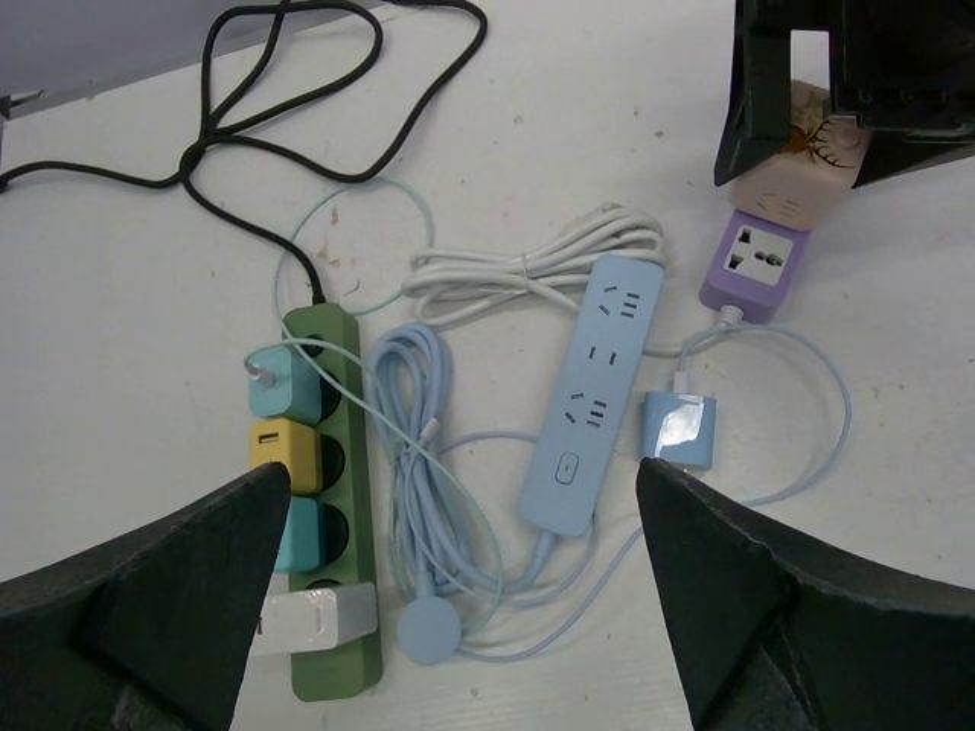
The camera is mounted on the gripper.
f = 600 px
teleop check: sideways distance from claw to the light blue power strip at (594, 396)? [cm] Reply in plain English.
Relative to the jaws, the side-to-side position of the light blue power strip at (594, 396) is 6.7 centimeters to the right.
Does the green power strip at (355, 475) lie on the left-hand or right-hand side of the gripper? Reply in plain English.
In this image, the green power strip at (355, 475) sits on the gripper's left.
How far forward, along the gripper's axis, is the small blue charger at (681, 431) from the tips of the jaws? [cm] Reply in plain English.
Moving straight along its axis, the tool tip reaches the level of the small blue charger at (681, 431) after 12.5 centimeters.
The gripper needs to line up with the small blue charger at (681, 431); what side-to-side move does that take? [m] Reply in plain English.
The lateral move that lines the hand up with the small blue charger at (681, 431) is 0.118 meters to the right.
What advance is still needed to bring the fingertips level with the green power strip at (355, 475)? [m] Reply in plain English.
The approach-axis offset between the TCP and the green power strip at (355, 475) is 0.123 meters.
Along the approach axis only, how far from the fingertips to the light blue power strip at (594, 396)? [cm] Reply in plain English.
The approach depth from the fingertips to the light blue power strip at (594, 396) is about 14.4 centimeters.
